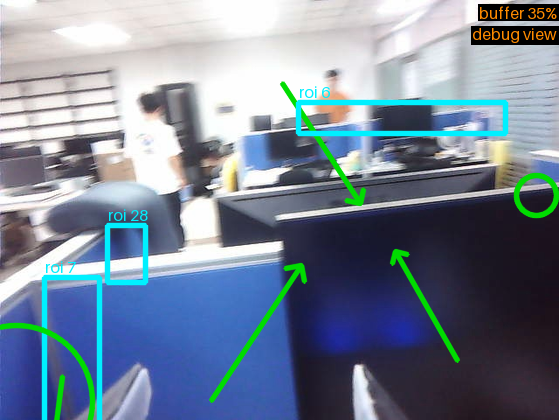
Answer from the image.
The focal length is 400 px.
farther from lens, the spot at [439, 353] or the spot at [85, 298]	spot at [85, 298]
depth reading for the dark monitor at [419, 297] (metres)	0.5
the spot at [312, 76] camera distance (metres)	5.6
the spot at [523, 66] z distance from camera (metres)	3.4
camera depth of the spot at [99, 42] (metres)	5.4
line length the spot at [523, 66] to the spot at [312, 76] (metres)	2.8
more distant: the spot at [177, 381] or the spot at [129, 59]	spot at [129, 59]
